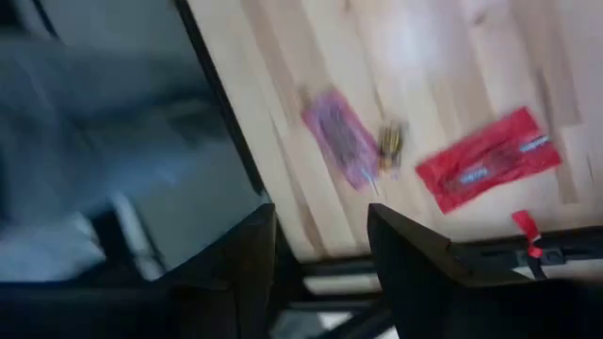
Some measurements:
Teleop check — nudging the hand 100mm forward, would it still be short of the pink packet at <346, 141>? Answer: yes
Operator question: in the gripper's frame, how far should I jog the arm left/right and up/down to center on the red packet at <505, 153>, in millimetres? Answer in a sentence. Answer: The alignment correction needed for the red packet at <505, 153> in the gripper frame is 176mm to the right and 29mm down.
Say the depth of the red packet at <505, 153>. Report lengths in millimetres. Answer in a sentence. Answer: The red packet at <505, 153> sits 278mm from the camera.
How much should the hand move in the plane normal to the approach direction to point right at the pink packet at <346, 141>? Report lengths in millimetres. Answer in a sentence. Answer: The in-plane displacement from the gripper axis to the pink packet at <346, 141> amounts to 40mm to the right and 36mm down.
